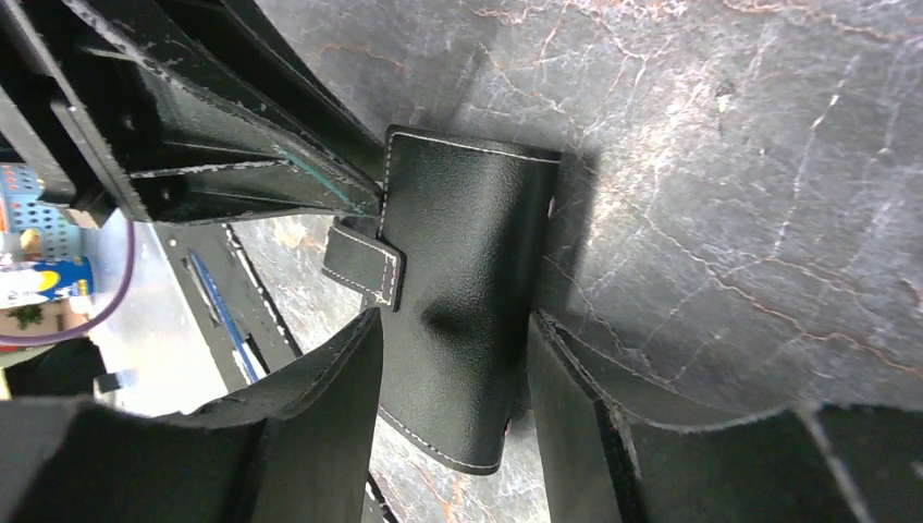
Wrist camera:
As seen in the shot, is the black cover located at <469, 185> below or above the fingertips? above
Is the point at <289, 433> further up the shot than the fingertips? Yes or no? no
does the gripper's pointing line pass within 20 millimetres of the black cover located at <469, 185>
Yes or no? no
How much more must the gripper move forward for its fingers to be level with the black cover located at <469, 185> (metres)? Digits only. 0.025
